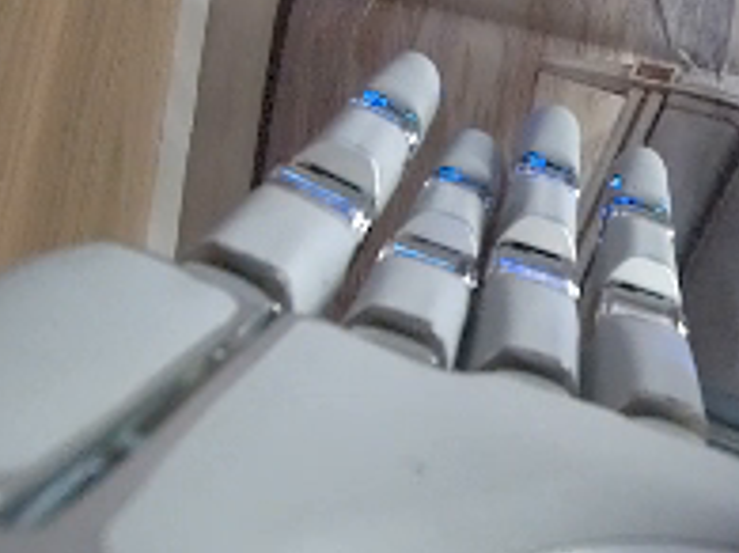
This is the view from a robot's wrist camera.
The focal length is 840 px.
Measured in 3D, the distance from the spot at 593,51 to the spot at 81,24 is 23.1 cm.
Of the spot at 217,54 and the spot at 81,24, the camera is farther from the spot at 217,54.
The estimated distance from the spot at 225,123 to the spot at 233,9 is 5.7 cm.
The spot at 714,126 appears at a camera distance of 42.4 cm.
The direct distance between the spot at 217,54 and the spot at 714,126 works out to 27.0 cm.
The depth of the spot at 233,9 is 48.8 cm.
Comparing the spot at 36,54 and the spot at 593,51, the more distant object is the spot at 593,51.
